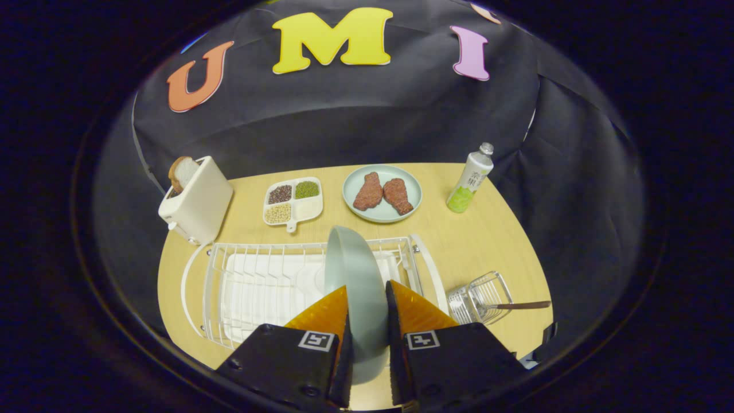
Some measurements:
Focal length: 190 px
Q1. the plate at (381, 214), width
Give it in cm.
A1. 20.7

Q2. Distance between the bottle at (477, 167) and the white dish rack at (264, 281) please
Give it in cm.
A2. 50.7

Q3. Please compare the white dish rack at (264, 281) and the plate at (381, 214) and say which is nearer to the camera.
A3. white dish rack

